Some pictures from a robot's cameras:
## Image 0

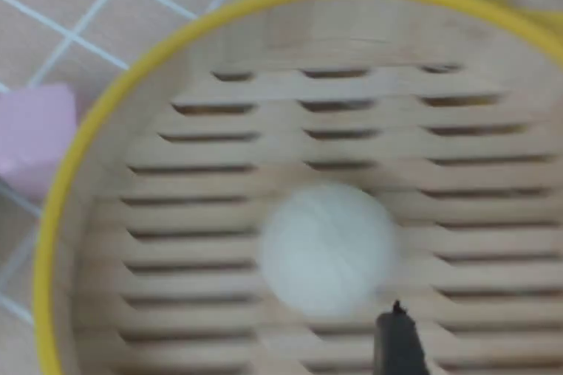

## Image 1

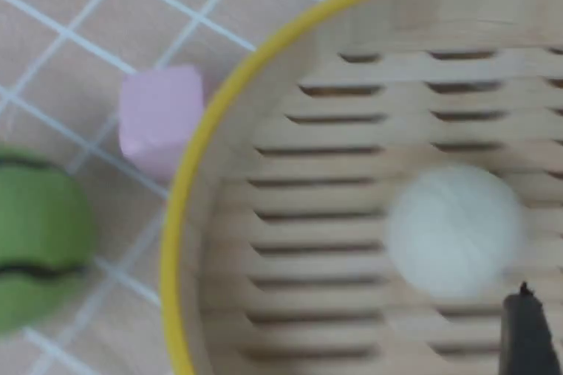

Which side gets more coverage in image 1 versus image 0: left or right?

left

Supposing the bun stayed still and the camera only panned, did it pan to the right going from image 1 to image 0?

yes

